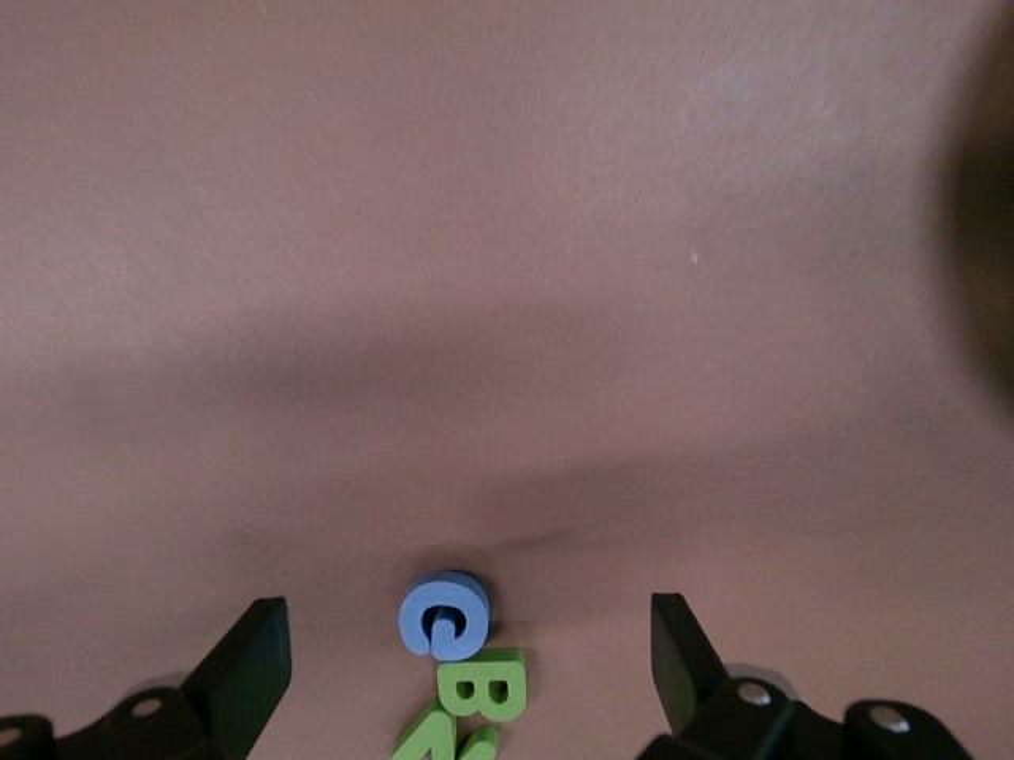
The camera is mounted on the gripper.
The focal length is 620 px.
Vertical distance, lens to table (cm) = 19
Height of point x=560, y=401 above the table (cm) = 0
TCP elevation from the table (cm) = 5
